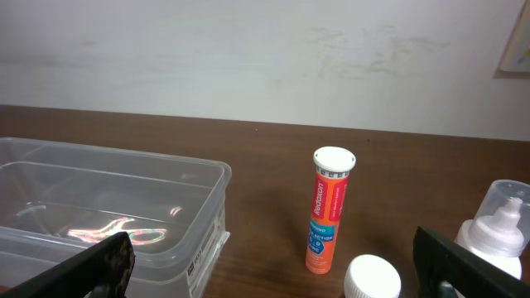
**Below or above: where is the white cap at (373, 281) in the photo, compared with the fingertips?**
below

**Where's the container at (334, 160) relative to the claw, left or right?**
right

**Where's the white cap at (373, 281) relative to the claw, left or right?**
right

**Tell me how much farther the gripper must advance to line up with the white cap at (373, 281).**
3 cm

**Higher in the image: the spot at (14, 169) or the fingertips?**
the spot at (14, 169)

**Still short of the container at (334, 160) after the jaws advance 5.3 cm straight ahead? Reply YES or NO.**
YES

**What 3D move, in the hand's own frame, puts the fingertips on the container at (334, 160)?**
6 cm right / 3 cm down / 12 cm forward

